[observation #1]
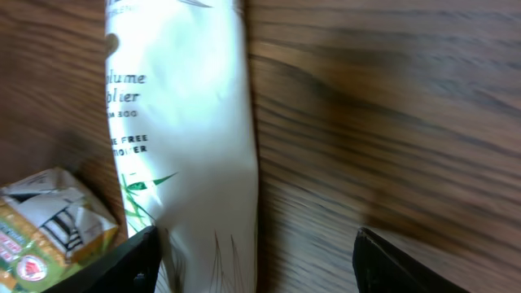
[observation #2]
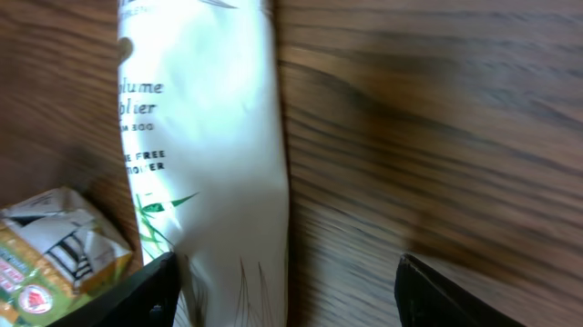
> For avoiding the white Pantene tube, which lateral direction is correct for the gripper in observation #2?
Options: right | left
right
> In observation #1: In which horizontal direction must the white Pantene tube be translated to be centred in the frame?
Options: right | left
right
